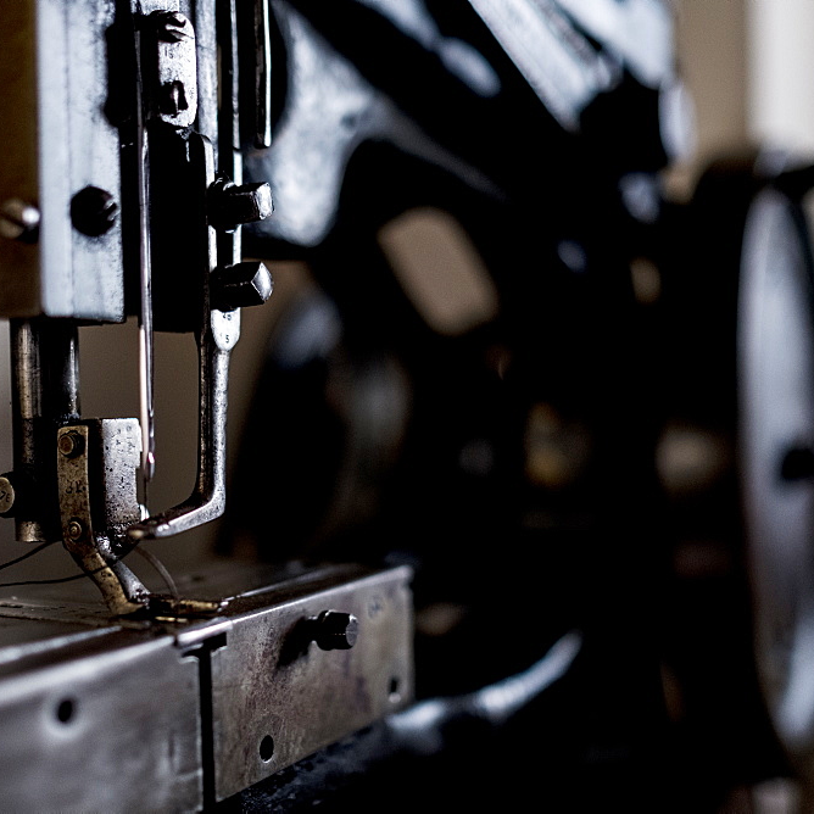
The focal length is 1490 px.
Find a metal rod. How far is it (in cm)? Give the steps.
Location: (145, 285)
Edge pixels: (138, 37), (149, 479)
Span in pixels = √((149 - 138)² + (479 - 37)²) = 442 px
Actual span ≈ 7.1 cm
Depth = focal length · actual span / span in pixels = 1490 · 7.1 / 442 = 23.9 cm
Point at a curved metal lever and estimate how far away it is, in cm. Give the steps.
Location: (206, 435)
Edge pixels: (179, 533), (235, 308)
Span in pixels = √((235 - 179)² + (533 - 308)²) = 232 px
Actual span ≈ 3.8 cm
Depth = focal length · actual span / span in pixels = 1490 · 3.8 / 232 = 24.4 cm
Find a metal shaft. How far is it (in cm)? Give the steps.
Location: (40, 410)
Edge pixels: (35, 541), (45, 319)
Span in pixels = √((45 - 35)² + (541 - 319)²) = 222 px
Actual span ≈ 3.5 cm
Depth = focal length · actual span / span in pixels = 1490 · 3.5 / 222 = 23.5 cm
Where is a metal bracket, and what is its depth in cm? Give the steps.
Location: (84, 518)
Edge pixels: (79, 425), (116, 613)
Span in pixels = √((116 - 79)² + (613 - 425)²) = 192 px
Actual span ≈ 3.0 cm
Depth = focal length · actual span / span in pixels = 1490 · 3.0 / 192 = 23.3 cm
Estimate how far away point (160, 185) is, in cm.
24.5
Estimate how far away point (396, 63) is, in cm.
30.4
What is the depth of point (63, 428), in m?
0.235
